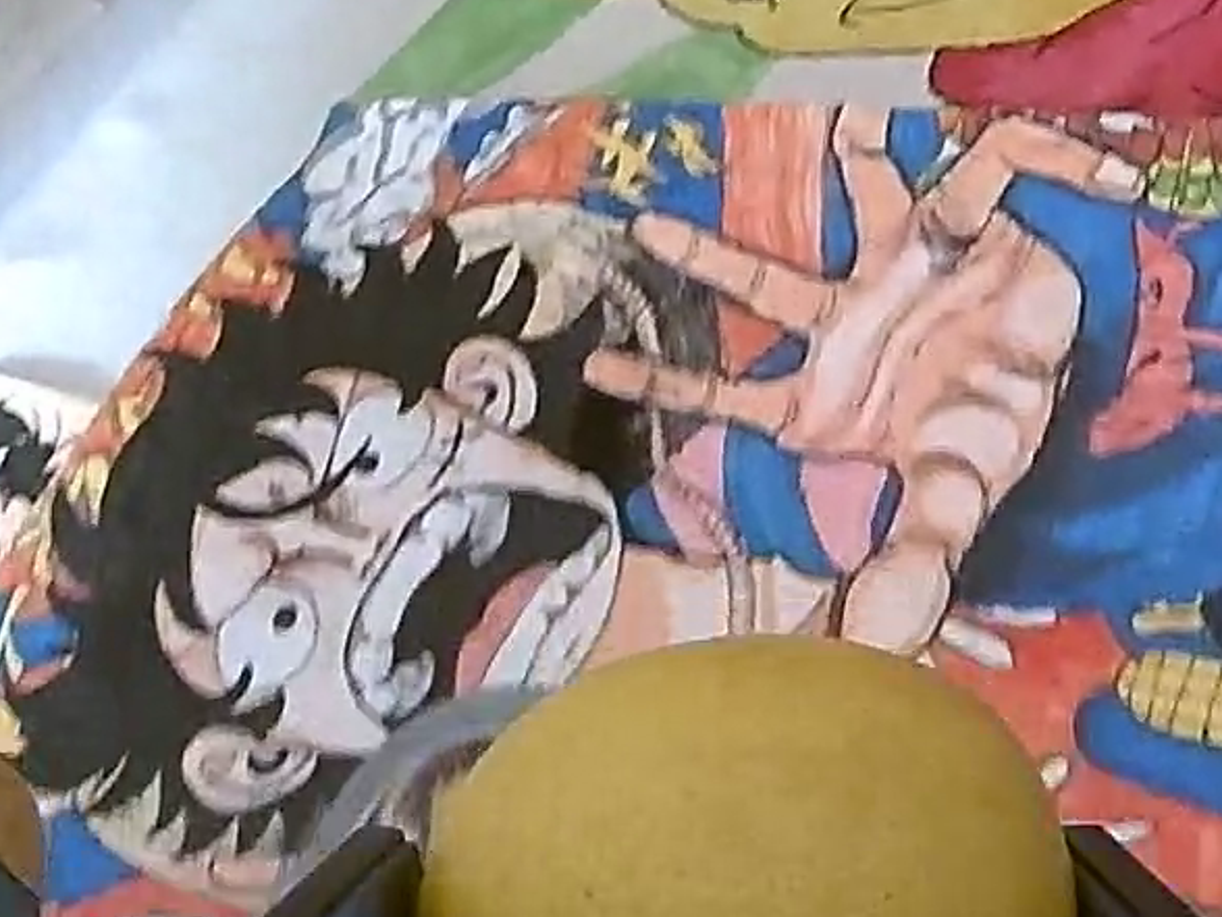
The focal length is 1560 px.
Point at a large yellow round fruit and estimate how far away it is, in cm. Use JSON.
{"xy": [740, 897], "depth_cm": 11.0}
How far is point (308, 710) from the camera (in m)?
0.333
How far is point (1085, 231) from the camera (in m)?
0.317
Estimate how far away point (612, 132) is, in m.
0.398
